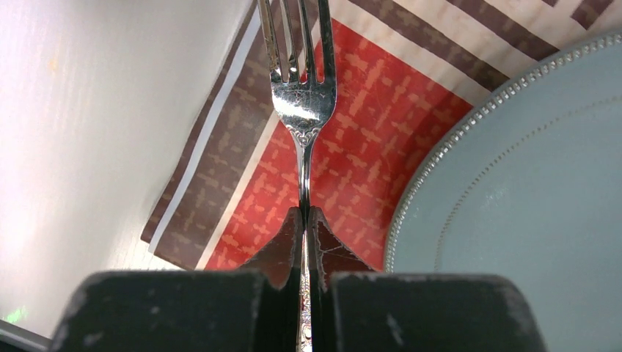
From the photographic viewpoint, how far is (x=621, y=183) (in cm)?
14.9

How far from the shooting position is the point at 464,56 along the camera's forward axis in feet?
0.453

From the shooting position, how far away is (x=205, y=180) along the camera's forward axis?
0.170 meters

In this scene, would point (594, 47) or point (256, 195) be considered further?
point (256, 195)

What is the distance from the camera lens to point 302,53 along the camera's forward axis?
0.124 meters

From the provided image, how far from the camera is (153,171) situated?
171 mm

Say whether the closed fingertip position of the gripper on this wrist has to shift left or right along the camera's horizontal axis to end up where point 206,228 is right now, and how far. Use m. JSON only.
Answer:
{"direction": "left", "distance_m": 0.056}

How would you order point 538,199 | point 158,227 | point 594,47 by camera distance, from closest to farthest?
point 594,47, point 538,199, point 158,227

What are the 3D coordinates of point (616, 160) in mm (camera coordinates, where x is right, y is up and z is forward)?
(141, 8, 145)

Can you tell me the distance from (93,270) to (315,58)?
19.3 centimetres

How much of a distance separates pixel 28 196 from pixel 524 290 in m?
0.288

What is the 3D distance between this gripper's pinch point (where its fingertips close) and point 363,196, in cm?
3.5

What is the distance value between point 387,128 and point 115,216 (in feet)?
0.530

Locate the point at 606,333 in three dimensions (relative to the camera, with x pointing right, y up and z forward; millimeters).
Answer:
(170, -89, 181)

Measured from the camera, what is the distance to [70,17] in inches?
5.67

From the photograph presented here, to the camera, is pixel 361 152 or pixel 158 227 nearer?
pixel 361 152

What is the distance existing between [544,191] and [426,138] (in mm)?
63

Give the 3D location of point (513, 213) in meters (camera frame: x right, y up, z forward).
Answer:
(0.103, -0.018, 0.158)

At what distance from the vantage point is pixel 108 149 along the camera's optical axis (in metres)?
0.168

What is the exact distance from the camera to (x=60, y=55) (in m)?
0.151

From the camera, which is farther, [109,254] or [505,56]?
[109,254]

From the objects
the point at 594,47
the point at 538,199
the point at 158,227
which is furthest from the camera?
the point at 158,227

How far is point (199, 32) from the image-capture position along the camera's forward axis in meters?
0.143

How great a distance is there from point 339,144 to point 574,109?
0.100m

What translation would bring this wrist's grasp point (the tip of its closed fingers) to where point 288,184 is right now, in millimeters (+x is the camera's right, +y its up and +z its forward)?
(-9, 13, 17)

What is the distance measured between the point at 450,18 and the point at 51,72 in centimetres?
18.8

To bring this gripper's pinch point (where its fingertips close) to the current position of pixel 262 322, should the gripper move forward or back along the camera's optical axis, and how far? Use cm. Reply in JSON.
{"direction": "back", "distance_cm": 11.2}
